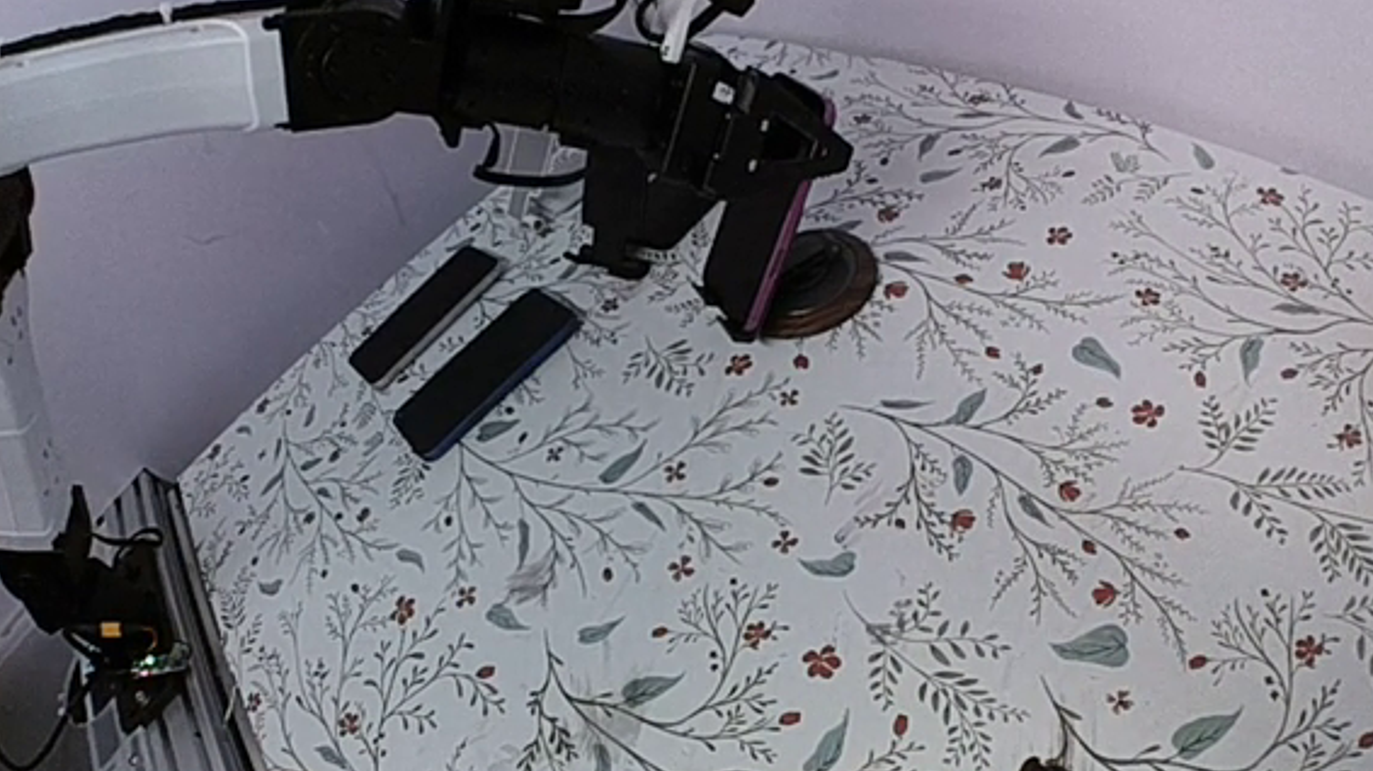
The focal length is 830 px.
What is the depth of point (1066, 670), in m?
0.30
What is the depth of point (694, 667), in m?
0.38
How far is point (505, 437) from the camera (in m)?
0.54
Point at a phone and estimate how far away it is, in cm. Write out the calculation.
Pixel: (537, 323)
Edges: (409, 442), (560, 301)
Apparent size = √((560 - 409)² + (442 - 301)²) = 207 px
Physical size ≈ 14.6 cm
Distance from the camera = focal length · physical size / apparent size = 830 · 14.6 / 207 = 58.5 cm
